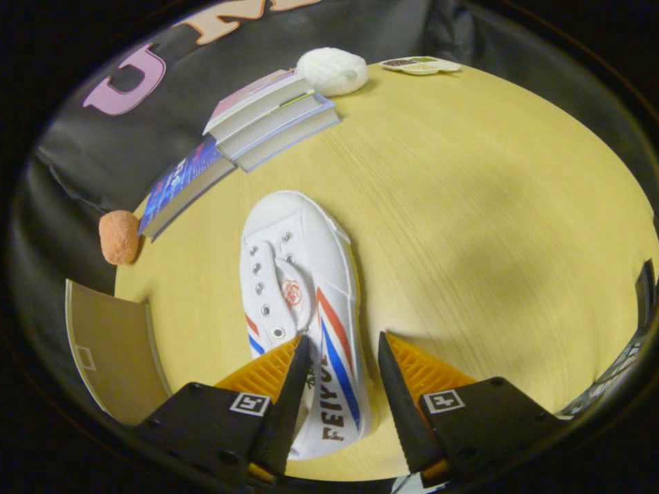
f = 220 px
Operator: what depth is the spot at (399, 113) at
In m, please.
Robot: 0.230 m
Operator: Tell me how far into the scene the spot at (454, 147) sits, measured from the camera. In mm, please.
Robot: 178 mm
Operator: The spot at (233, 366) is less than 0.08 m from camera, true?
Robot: No
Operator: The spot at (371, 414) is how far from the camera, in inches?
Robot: 4.2 in
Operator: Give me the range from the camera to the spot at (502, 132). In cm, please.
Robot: 16.1 cm
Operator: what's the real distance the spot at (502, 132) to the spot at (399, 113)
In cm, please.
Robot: 13.2 cm
